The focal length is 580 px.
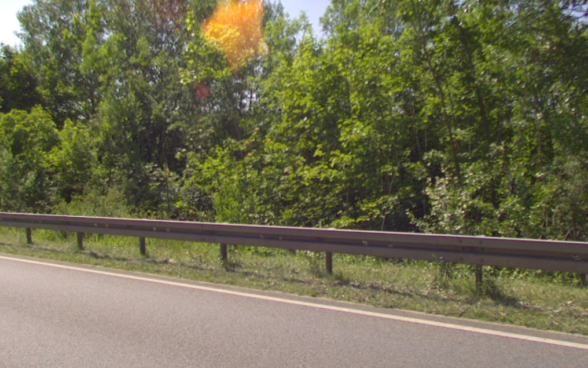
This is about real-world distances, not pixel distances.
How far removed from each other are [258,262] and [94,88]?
832 inches

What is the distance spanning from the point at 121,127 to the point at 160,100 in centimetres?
404

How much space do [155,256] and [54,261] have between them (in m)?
1.90

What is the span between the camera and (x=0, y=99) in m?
24.7

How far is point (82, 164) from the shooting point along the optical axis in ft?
63.9

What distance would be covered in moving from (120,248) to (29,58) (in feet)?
61.7

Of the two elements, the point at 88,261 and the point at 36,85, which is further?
the point at 36,85

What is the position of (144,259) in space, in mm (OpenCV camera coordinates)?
(-2622, 1275, 9890)

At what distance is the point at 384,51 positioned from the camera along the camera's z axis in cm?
1485

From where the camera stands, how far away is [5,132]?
66.4ft

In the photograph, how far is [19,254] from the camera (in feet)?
36.7

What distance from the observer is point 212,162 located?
2068cm

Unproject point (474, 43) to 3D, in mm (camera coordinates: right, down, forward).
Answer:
(4736, -3614, 15833)

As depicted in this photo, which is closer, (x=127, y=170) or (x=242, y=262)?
(x=242, y=262)

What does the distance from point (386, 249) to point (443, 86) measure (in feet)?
36.1

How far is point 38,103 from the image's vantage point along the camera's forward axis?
95.2ft

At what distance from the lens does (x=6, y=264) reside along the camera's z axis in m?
10.3

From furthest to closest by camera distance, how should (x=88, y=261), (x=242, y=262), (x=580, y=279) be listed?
1. (x=88, y=261)
2. (x=242, y=262)
3. (x=580, y=279)

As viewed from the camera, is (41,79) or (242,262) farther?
(41,79)

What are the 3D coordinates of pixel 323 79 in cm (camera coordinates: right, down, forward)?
(77, -273, 1572)

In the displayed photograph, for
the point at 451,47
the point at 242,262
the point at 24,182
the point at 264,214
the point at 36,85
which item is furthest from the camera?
the point at 36,85

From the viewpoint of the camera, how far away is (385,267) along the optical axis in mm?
9159

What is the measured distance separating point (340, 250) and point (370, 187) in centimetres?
752
